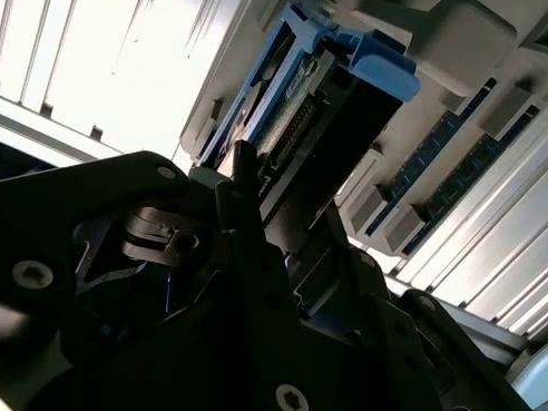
Question: Pixel column 84, row 52 closer than pixel column 178, row 219?
A) Yes
B) No
Answer: B) No

Question: The disk seen at column 328, row 98 closer than pixel column 532, row 79?
A) Yes
B) No
Answer: A) Yes

Question: Pixel column 283, row 194 closer than pixel column 59, row 89?
A) No
B) Yes
Answer: B) Yes

Question: Pixel column 495, row 192 closer than pixel column 414, row 371?
A) No
B) Yes
Answer: A) No

Question: The disk seen at column 328, row 98 is how far from pixel column 532, row 79?
A) 18.0 centimeters
B) 26.0 centimeters
C) 12.4 centimeters
Answer: B) 26.0 centimeters

Question: For the log: distance between pixel column 59, row 89 and pixel column 414, row 371?
A) 62.4 centimeters
B) 31.6 centimeters
Answer: B) 31.6 centimeters

